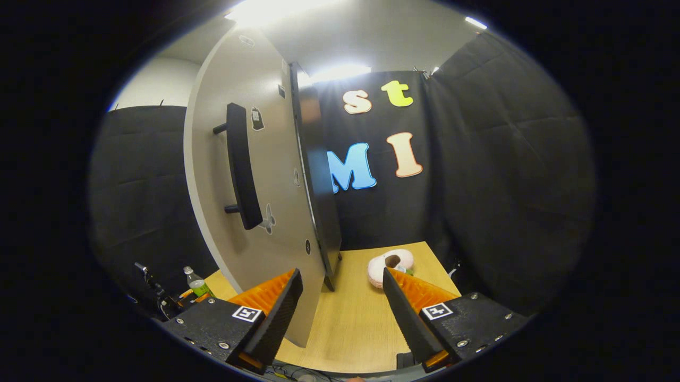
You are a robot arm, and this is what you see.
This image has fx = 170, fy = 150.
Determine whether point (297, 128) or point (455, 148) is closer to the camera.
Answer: point (297, 128)
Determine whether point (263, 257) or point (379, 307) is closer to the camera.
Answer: point (263, 257)
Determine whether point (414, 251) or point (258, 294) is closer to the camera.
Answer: point (258, 294)
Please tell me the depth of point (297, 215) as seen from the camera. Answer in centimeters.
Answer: 35.6
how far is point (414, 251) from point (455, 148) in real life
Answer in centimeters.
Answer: 66.2
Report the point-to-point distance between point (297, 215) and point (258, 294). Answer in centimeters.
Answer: 27.0
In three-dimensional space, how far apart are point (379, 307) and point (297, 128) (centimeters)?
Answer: 65.7
